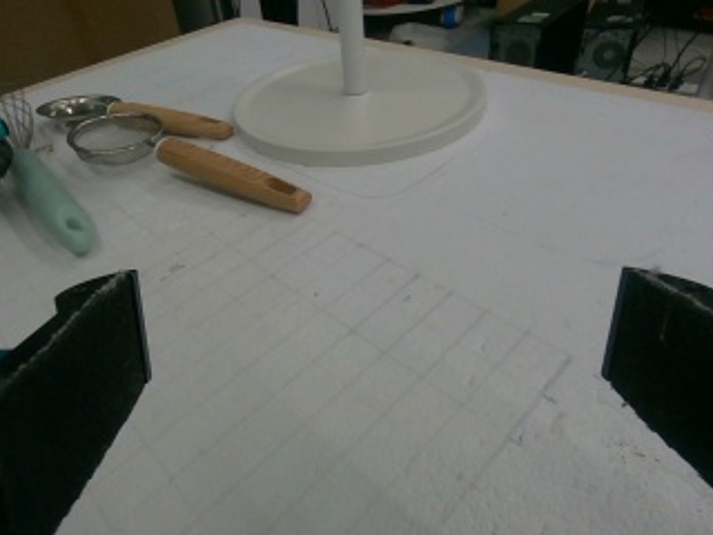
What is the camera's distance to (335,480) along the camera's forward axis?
0.17 m

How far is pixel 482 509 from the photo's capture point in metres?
0.16

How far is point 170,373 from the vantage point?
0.21 meters

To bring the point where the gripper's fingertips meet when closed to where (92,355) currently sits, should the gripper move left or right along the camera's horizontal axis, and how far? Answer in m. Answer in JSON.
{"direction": "left", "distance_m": 0.040}

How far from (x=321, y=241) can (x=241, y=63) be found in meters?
0.36

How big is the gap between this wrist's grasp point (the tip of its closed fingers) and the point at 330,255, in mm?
150

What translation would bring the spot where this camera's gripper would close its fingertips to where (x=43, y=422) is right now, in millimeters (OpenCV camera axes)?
(-40, 13, -55)

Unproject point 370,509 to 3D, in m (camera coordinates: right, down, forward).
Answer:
(0.004, 0.080, 0.160)

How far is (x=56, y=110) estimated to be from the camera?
427mm

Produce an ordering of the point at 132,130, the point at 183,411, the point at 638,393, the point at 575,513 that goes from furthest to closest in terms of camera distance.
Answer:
1. the point at 132,130
2. the point at 183,411
3. the point at 575,513
4. the point at 638,393

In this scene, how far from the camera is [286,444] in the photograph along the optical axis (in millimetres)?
179

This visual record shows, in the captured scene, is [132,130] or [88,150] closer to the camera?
[88,150]

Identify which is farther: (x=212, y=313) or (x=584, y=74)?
(x=584, y=74)

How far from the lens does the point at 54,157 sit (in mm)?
384

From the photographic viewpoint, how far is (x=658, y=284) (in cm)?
8.1

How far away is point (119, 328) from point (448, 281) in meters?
0.18

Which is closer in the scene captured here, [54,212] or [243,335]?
[243,335]

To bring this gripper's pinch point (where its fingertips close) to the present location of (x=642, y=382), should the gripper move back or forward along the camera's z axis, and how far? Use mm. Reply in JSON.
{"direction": "back", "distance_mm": 26}

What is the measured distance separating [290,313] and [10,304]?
0.512 feet

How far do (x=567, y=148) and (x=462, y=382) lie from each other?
0.684 ft

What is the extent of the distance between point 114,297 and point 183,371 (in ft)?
0.47

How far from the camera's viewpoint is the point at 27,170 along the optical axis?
31.3 cm

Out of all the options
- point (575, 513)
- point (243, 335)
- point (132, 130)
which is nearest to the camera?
point (575, 513)

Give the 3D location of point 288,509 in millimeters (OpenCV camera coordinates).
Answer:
(-23, 81, 161)

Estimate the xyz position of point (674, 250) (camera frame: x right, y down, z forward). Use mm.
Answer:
(155, -8, 247)

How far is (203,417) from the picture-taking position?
0.620 ft

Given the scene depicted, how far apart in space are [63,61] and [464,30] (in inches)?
77.82
